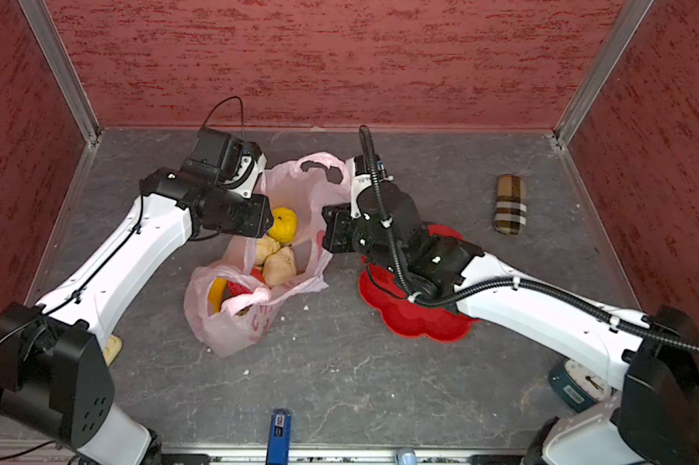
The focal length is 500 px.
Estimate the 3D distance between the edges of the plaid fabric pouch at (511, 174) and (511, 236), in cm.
15.6
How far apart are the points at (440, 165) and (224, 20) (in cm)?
59.1
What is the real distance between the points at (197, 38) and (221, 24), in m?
0.065
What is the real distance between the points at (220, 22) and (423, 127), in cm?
57.1
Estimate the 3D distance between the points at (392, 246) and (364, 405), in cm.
38.1
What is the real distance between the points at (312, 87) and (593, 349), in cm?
83.3
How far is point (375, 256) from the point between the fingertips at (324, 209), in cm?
17.5
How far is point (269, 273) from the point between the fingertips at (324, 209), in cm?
20.4
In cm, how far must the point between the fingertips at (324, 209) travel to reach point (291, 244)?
21.9
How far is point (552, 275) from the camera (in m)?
0.994
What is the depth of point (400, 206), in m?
0.590
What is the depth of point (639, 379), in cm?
42.1
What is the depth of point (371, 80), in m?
1.147
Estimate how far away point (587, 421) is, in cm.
57.0
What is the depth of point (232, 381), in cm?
85.5
